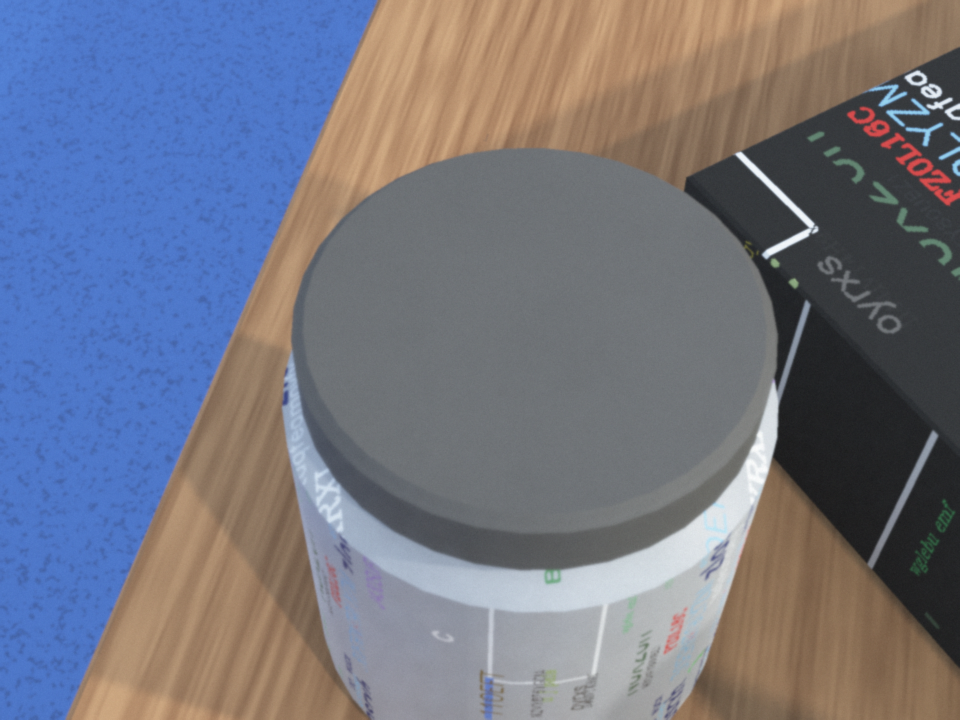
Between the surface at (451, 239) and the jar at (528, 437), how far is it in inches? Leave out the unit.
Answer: 1.6
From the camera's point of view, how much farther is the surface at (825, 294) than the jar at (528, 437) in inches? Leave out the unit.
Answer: 2.9
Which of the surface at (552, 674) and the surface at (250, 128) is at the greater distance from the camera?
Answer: surface at (250, 128)
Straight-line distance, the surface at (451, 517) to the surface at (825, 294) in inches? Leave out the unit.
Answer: 4.5
